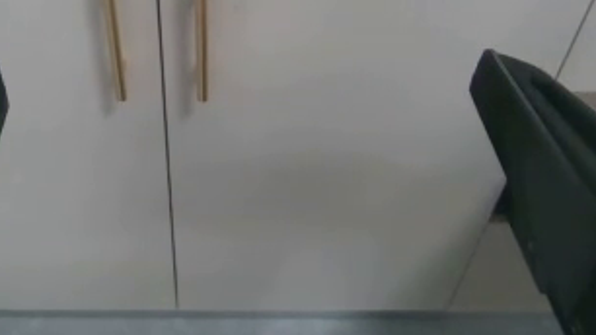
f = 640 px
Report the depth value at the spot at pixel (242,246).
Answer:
0.841 m
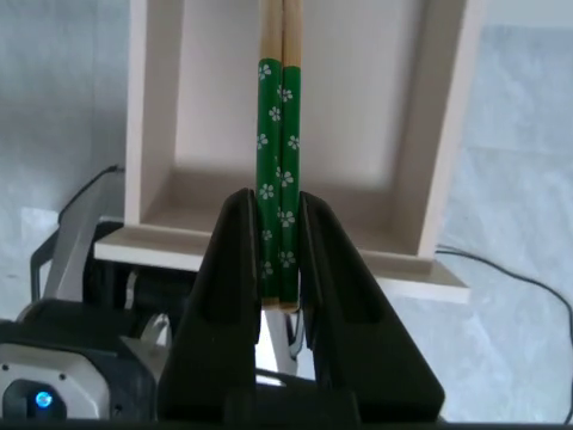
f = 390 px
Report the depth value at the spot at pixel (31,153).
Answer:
0.933 m
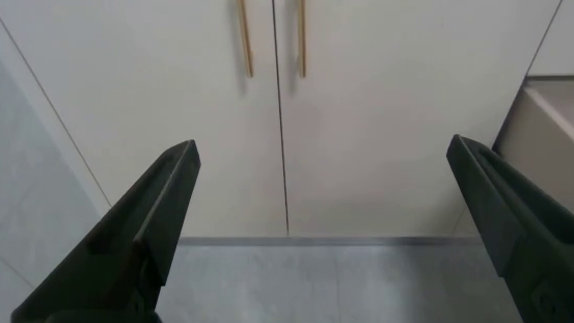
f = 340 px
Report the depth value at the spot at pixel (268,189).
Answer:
0.711 m
